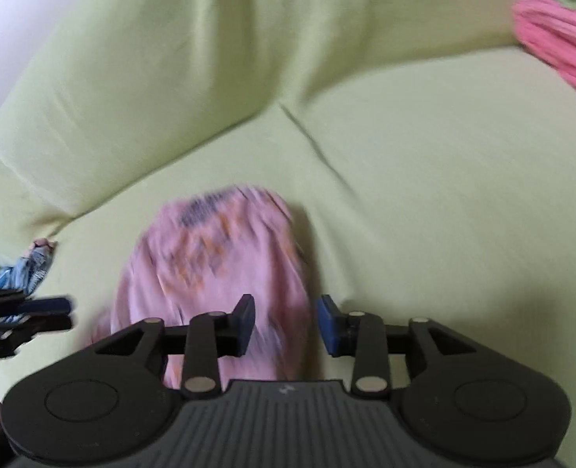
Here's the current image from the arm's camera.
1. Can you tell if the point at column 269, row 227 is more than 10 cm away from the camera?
Yes.
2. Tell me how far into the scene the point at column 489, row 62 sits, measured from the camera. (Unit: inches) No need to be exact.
~11 in.
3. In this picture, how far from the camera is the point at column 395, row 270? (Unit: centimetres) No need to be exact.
~18 cm.
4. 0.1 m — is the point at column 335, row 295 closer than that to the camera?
No.
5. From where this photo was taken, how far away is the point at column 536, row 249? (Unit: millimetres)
~138 mm.
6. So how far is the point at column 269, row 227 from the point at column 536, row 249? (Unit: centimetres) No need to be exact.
~19 cm.
